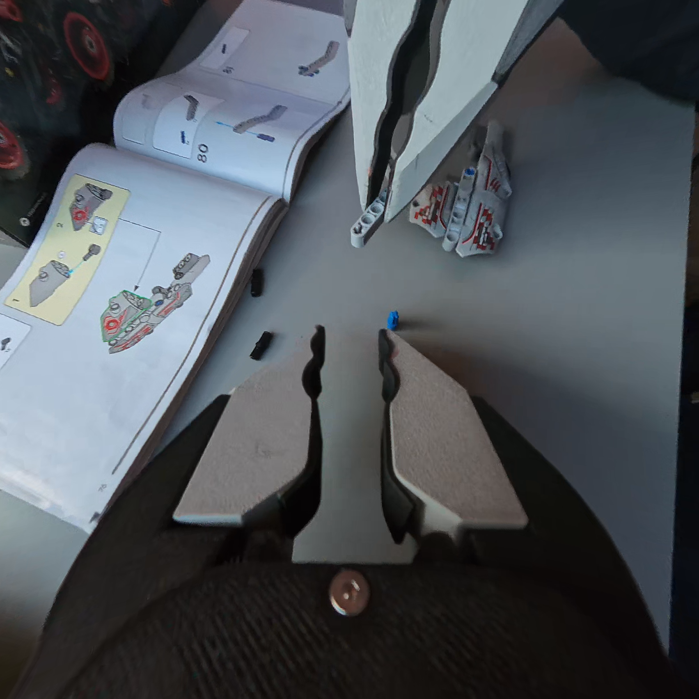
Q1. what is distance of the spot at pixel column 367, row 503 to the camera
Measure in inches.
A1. 5.9 inches

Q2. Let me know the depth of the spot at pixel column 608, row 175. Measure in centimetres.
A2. 21.6 centimetres

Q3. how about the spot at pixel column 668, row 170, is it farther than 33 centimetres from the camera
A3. No

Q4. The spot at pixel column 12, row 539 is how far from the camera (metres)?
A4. 0.145 metres

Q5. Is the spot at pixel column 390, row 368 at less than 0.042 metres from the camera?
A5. No

